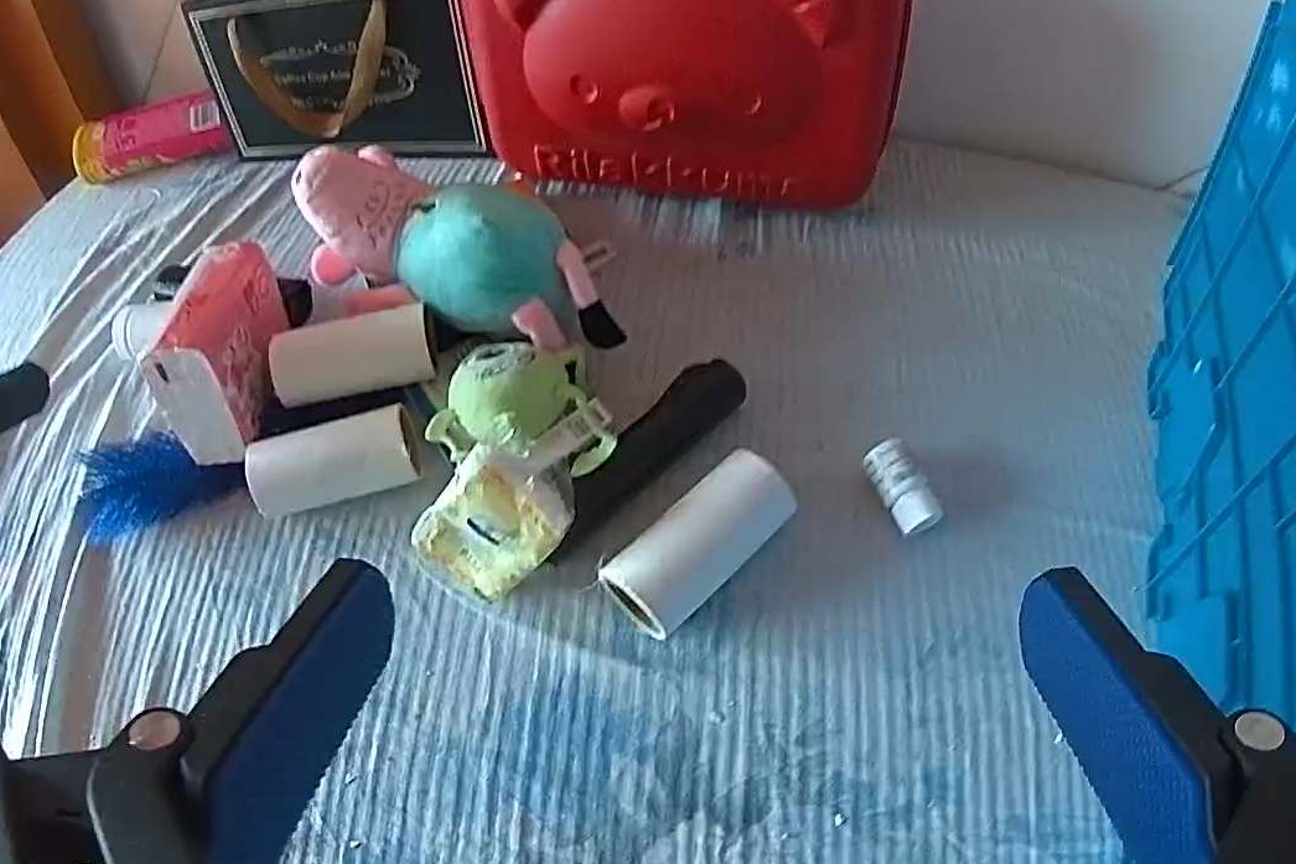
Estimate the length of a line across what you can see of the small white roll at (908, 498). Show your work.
Real size ≈ 5.6 cm
Endpoints: (877, 444), (927, 531)
Size in pixels = sqrt((927 - 877)^2 + (531 - 444)^2) = 100 px
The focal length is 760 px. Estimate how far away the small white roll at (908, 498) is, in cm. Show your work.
Distance = focal length * real size / size in pixels = 760 * 5.6 / 100 = 42.6 cm
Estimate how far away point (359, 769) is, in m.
0.320
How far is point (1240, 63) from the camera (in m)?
0.509
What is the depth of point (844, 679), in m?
0.359
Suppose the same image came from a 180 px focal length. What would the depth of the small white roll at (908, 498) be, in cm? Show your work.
Distance = focal length * real size / size in pixels = 180 * 5.6 / 100 = 10.1 cm
